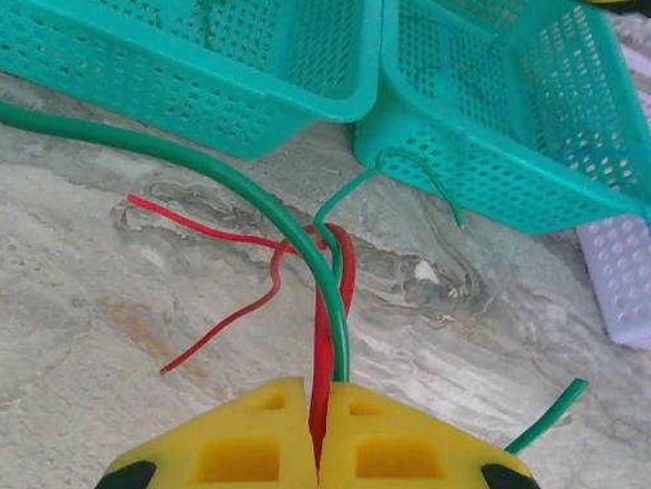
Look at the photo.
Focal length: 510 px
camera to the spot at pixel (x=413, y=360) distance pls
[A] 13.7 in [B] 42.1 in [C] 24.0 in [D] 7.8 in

A

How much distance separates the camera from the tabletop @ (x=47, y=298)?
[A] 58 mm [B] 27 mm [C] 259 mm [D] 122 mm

C

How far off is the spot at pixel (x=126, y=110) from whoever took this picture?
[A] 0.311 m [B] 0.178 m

A

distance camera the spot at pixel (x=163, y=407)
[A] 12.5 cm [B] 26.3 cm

B

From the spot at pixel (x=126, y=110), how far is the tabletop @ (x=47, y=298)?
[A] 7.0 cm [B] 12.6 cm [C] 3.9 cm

B

